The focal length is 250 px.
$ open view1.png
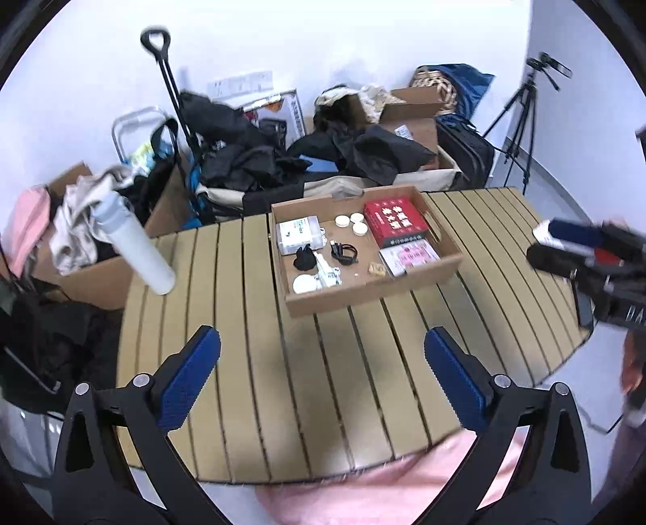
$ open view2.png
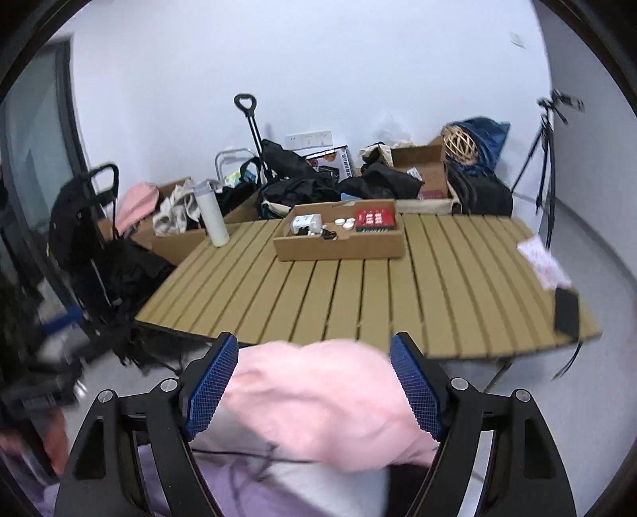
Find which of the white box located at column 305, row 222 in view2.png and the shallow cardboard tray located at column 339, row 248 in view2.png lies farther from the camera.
The white box.
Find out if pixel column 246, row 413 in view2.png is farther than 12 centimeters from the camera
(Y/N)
Y.
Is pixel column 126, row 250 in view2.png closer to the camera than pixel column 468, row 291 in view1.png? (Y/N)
N.
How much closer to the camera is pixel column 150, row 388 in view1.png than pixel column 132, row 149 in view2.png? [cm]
126.9 centimeters.
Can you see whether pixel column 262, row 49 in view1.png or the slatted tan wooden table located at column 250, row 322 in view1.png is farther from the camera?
Pixel column 262, row 49 in view1.png.
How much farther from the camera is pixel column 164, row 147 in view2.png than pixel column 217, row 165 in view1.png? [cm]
71.6 centimeters.
